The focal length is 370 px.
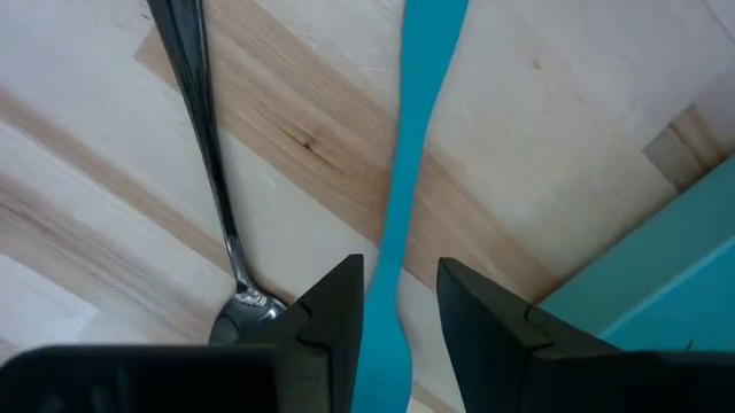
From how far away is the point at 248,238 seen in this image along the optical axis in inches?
5.38

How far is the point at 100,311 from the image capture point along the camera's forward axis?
142 mm

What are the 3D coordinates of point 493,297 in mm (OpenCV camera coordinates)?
(26, 18, 77)

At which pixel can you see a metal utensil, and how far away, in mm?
[207,149], 125 mm

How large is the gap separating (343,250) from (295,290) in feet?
0.082

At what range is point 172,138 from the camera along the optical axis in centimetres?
12.5

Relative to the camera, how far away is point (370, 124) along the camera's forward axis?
12.7 cm

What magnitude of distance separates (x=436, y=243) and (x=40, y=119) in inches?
5.52

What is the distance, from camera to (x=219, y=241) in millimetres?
137

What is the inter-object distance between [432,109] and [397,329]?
8.6cm

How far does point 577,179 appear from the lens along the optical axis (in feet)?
0.450

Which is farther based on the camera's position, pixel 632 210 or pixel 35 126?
pixel 632 210

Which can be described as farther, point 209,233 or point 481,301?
point 209,233

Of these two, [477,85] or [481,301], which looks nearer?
[481,301]

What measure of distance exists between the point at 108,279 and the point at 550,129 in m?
0.170

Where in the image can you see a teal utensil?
(402, 195)

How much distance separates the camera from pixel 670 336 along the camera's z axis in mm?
159

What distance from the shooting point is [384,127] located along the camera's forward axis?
0.128 meters

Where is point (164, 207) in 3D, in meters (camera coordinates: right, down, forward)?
(-0.072, -0.001, 0.132)
